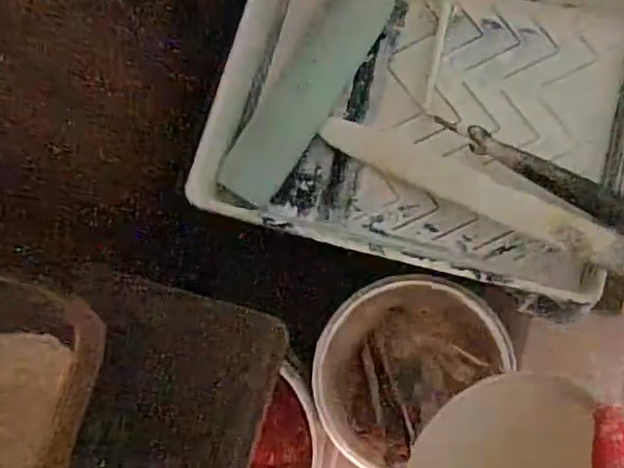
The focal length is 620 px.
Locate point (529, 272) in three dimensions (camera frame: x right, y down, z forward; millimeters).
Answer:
(185, 33, 504)

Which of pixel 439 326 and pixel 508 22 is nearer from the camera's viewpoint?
pixel 508 22

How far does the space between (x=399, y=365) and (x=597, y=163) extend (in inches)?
12.46

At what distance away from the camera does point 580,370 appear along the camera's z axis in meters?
1.104

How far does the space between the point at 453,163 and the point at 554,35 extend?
0.154 meters

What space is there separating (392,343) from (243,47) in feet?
1.153

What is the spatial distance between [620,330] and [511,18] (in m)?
0.723

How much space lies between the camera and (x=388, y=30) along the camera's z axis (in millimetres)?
576

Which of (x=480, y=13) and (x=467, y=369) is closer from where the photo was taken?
(x=480, y=13)

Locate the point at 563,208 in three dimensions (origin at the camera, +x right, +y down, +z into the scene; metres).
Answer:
(0.199, -0.020, 0.465)

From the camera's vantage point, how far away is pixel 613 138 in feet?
1.643

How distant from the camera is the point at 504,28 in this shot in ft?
1.796

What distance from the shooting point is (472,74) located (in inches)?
21.68

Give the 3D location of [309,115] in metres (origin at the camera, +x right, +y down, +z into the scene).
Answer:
(-0.001, -0.109, 0.569)

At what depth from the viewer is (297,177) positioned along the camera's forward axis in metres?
0.581

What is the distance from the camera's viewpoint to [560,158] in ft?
1.688

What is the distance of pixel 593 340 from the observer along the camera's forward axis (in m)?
1.087

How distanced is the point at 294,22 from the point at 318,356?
11.90 inches

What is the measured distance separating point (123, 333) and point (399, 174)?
26.7cm

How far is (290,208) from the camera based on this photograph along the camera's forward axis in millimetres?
580
